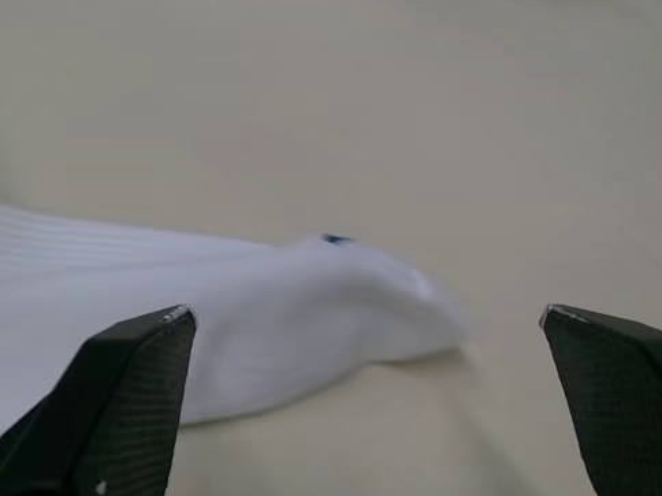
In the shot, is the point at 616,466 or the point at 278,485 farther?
the point at 278,485

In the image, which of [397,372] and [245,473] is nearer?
[245,473]

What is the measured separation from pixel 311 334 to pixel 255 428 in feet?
0.096

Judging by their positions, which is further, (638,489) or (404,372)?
(404,372)

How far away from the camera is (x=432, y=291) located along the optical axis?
0.152m

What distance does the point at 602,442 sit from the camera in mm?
82

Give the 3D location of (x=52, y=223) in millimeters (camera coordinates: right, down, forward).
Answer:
(-87, -8, 165)

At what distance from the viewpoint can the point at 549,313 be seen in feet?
0.335

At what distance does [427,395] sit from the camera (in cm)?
15.8

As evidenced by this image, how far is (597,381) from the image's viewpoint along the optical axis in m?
0.084

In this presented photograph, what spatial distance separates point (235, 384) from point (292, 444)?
0.070 ft

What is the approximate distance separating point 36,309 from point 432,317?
4.36 inches

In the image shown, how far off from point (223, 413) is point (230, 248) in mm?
57

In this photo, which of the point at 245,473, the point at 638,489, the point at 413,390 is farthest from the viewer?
the point at 413,390

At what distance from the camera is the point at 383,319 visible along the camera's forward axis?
152mm

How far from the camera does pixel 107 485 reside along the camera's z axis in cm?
6.3

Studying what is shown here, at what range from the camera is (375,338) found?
15.4 centimetres

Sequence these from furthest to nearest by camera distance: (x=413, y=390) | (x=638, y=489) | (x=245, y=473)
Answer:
1. (x=413, y=390)
2. (x=245, y=473)
3. (x=638, y=489)

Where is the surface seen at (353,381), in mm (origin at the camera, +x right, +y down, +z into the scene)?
(6, 39, 154)

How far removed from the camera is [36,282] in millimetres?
150

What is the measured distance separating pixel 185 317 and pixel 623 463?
75mm

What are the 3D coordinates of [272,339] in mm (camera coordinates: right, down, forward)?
(-16, 25, 146)
